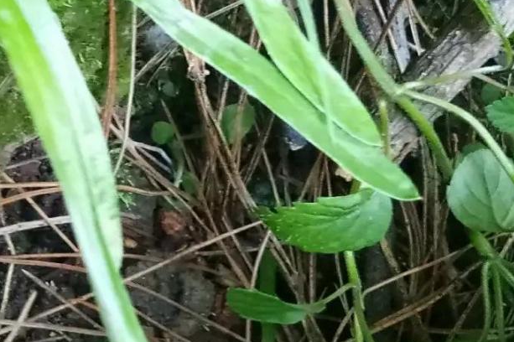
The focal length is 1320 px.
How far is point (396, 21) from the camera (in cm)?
27.5
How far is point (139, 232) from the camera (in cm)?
27.0
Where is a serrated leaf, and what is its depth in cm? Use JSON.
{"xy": [333, 222], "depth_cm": 23.5}
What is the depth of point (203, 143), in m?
0.272
